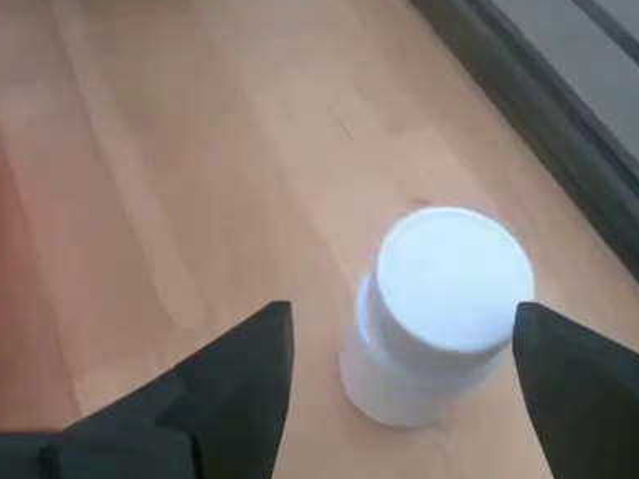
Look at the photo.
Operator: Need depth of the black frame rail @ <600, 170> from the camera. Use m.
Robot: 0.197 metres
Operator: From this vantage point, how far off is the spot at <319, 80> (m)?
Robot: 0.236 metres
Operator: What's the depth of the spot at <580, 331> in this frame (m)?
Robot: 0.091 metres
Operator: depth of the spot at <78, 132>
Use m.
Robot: 0.216 metres
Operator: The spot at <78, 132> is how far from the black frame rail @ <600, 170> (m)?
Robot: 0.202 metres
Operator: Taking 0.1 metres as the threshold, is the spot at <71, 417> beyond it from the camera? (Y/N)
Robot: Y
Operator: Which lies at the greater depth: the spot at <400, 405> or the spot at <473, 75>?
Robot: the spot at <473, 75>
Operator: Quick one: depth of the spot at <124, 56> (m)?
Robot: 0.238 metres
